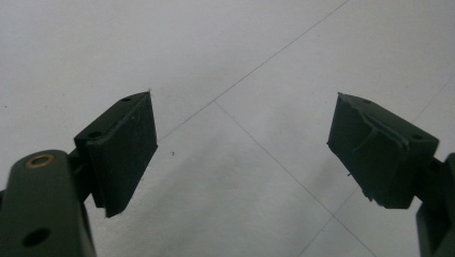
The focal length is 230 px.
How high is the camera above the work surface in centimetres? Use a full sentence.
The camera is 12.5 cm above the work surface.
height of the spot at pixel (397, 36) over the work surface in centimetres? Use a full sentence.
Measured up from the work surface, the spot at pixel (397, 36) is at 0.0 cm.
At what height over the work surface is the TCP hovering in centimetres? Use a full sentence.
The tool tip's height over the work surface is 3.1 cm.
